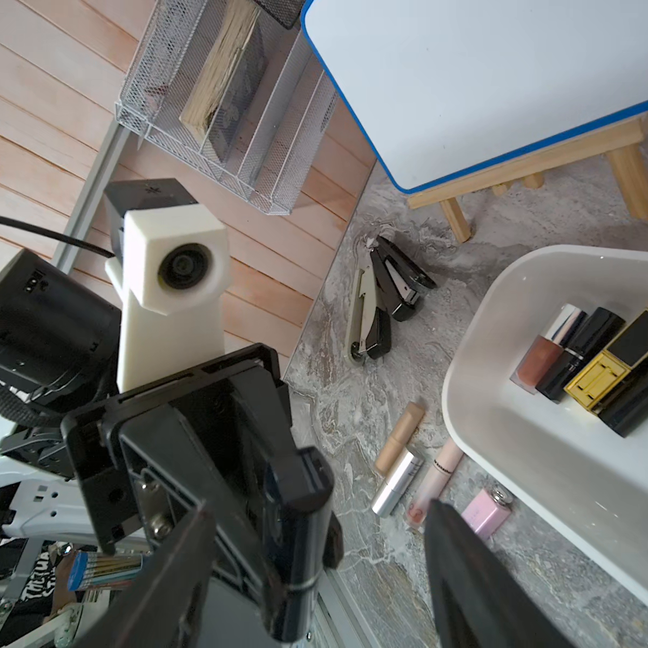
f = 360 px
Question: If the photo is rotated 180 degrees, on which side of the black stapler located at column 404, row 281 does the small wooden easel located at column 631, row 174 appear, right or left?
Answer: left

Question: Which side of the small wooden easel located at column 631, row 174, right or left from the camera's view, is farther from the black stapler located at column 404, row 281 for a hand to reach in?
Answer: right

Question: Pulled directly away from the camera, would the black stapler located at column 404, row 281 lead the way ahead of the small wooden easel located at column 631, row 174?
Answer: yes

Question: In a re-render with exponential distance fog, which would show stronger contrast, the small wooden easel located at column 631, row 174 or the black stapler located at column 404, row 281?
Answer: the small wooden easel

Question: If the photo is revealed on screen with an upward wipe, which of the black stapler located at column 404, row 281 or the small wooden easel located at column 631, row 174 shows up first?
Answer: the black stapler

